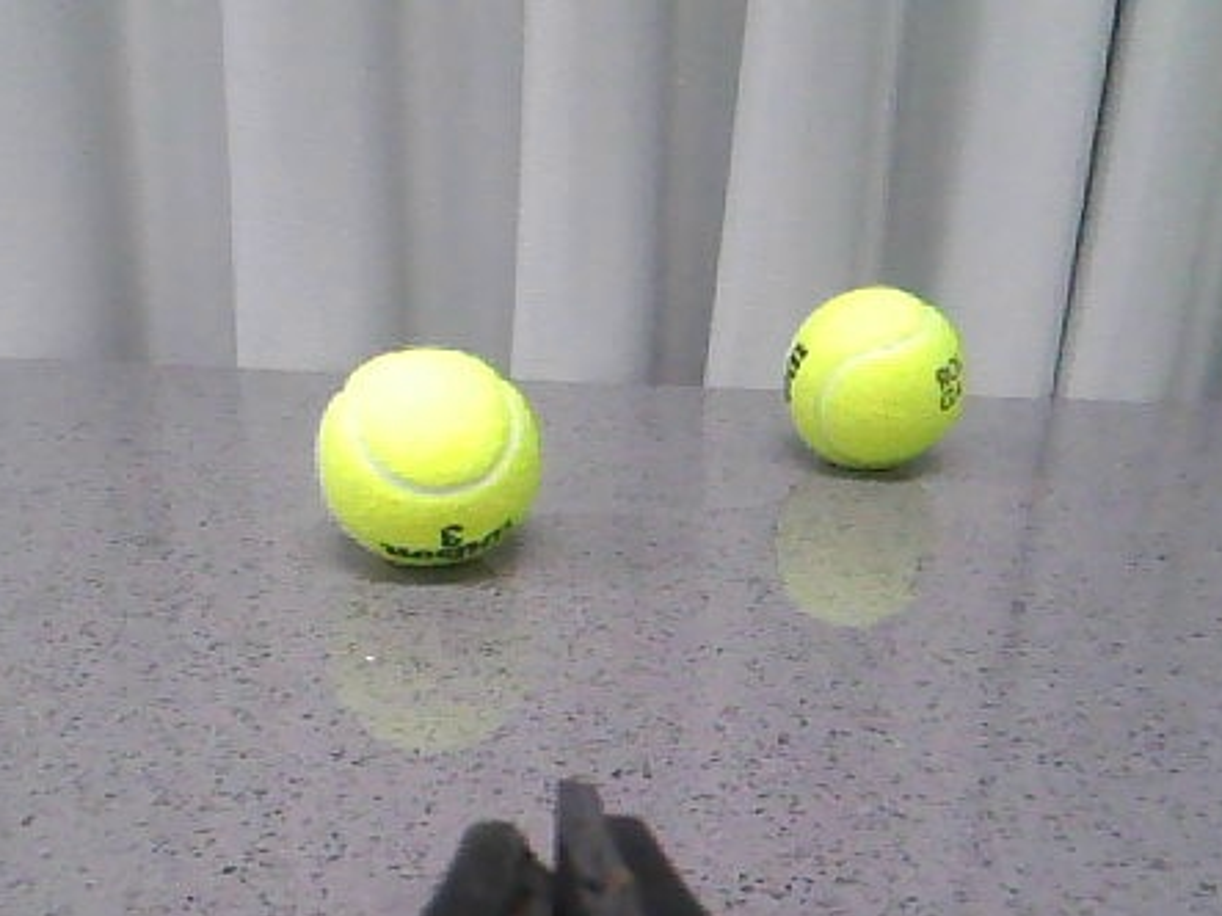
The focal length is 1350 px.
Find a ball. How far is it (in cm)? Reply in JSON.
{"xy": [873, 360], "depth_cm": 47.5}
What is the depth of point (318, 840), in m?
0.272
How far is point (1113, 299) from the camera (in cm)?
60.6
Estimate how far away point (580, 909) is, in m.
0.104
